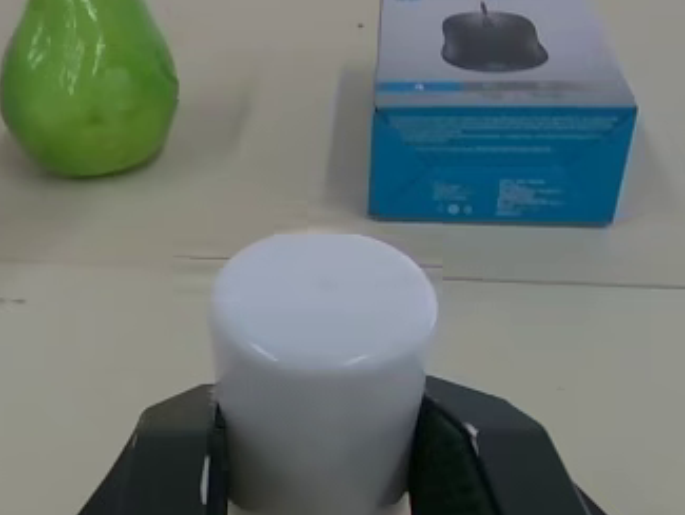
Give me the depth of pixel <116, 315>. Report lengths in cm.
The depth is 25.3 centimetres.
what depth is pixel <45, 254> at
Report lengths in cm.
About 28.1 centimetres.
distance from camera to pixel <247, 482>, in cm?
9.0 centimetres or so.
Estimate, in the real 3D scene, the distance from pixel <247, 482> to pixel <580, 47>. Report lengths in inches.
Roughly 10.0 inches in a straight line.
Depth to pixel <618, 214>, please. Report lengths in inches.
11.8 inches, roughly.
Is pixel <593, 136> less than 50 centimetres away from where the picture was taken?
yes
